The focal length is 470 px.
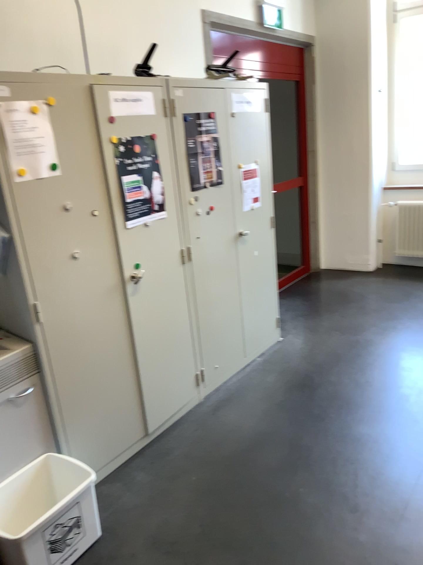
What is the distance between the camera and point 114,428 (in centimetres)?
241

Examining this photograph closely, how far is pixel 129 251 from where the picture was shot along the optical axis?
2.37m

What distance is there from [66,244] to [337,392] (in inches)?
72.6

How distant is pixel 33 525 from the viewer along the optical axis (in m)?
1.76

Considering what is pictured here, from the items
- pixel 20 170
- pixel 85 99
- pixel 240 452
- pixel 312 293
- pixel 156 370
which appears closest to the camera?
pixel 20 170

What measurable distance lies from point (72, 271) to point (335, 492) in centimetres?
154

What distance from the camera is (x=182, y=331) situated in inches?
111

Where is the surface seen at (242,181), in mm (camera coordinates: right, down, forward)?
(214, -641, 3150)

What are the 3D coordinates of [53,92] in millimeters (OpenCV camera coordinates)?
(-651, -757, 1931)

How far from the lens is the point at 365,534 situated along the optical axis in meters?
1.87

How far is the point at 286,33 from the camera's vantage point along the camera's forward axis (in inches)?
175

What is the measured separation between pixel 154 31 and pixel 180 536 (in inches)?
116

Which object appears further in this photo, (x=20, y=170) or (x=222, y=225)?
(x=222, y=225)

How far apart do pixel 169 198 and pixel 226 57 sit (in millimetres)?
1965

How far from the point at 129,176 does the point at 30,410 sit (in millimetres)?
1175

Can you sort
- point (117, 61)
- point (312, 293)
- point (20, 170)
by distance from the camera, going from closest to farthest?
point (20, 170)
point (117, 61)
point (312, 293)

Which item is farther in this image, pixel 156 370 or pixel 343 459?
pixel 156 370

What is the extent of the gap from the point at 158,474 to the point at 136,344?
0.65 m

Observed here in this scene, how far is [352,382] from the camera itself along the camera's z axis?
298 cm

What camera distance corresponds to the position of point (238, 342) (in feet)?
11.0

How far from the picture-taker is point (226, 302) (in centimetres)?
319

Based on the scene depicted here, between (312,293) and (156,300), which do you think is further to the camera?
(312,293)

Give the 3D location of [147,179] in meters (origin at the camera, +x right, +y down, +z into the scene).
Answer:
(-0.33, -0.50, 2.43)
